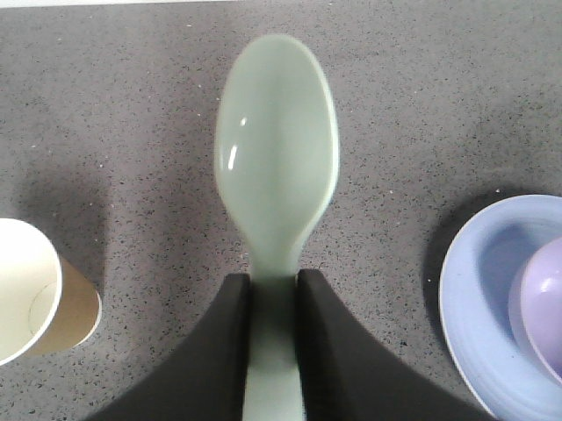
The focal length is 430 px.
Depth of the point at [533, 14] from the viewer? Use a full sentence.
The point at [533, 14] appears at a camera distance of 545 millimetres.
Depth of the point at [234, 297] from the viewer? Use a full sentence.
The point at [234, 297] appears at a camera distance of 99 millimetres.
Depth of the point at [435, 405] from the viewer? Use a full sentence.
The point at [435, 405] appears at a camera distance of 61 millimetres.
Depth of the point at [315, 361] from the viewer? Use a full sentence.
The point at [315, 361] appears at a camera distance of 87 millimetres.
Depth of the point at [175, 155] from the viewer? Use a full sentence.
The point at [175, 155] appears at a camera distance of 440 millimetres.
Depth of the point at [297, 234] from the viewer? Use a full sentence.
The point at [297, 234] appears at a camera distance of 122 millimetres.
